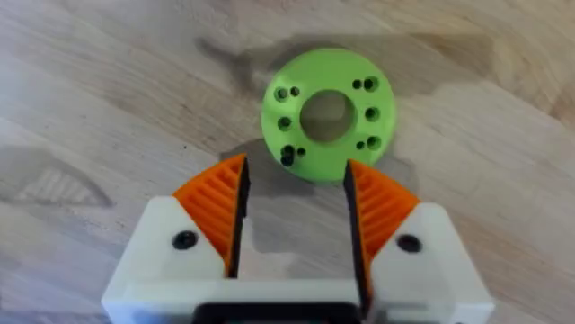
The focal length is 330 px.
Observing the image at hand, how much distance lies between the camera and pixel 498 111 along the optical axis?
23.3 centimetres

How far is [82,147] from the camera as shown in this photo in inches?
9.59

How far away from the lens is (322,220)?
9.96 inches

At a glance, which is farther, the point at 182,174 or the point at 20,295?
the point at 20,295

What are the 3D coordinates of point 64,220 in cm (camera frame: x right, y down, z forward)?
(-17.8, 5.0, 25.7)

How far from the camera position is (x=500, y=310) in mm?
267

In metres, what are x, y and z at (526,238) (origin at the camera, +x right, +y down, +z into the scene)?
(0.181, 0.063, 0.253)

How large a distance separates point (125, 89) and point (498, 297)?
1.078 feet

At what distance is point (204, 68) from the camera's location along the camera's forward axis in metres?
0.230

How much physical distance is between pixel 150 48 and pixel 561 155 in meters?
0.303

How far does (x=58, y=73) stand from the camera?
23.2 centimetres

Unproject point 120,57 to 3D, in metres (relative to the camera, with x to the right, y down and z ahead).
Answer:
(-0.119, -0.070, 0.229)

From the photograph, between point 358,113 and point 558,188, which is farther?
point 558,188

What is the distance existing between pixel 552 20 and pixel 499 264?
0.180 m

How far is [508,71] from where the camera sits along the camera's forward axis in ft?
0.744

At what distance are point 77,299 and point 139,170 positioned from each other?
127 mm

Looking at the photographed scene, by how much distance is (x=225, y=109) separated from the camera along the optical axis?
9.29 inches

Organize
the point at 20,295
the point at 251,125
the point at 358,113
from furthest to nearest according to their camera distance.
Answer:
the point at 20,295, the point at 251,125, the point at 358,113

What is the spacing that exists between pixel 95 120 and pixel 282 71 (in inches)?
5.60

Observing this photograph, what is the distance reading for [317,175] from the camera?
225mm

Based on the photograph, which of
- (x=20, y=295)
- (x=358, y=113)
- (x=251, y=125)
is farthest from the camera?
(x=20, y=295)

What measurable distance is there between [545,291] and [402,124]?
0.595ft
